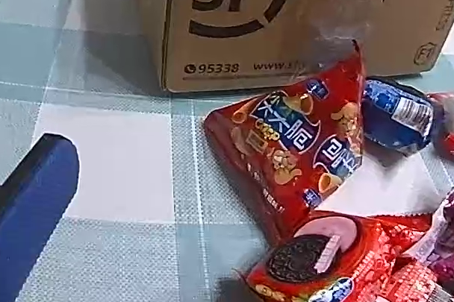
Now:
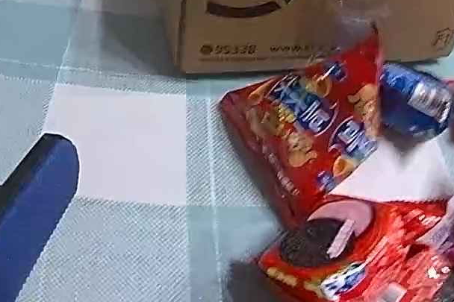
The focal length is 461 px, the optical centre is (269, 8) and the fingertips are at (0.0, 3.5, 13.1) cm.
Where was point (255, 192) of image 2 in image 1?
[242, 209]
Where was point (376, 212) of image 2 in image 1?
[361, 227]
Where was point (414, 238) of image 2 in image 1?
[400, 253]
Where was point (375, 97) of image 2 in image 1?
[357, 114]
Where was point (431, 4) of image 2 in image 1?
[413, 19]
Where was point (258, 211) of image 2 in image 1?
[245, 228]
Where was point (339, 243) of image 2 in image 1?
[325, 258]
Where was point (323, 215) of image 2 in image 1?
[309, 231]
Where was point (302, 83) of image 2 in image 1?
[286, 102]
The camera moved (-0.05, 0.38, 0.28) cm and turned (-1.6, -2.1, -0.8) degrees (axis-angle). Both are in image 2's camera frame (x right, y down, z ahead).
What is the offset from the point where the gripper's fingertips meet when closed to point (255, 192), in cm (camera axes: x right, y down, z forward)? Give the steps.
In image 1: (242, 209)
Lens distortion: too large to triangulate
Depth ≈ 23.7 cm
Right of the camera ≈ -0.8 cm
Down from the camera ≈ 10.0 cm
From the fingertips = (right, down, depth) - fingertips = (-0.8, 10.0, 23.7) - (0.0, 3.5, 13.1) = (-0.8, 6.5, 10.6) cm
Is that point where the fingertips would close? no
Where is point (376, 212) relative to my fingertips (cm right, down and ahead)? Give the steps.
In image 1: (361, 227)
Lens distortion: too large to triangulate
Depth ≈ 19.2 cm
Right of the camera ≈ 4.9 cm
Down from the camera ≈ 9.3 cm
From the fingertips = (right, down, depth) - fingertips = (4.9, 9.3, 19.2) - (0.0, 3.5, 13.1) = (4.9, 5.8, 6.1) cm
Is that point where the fingertips would close? no
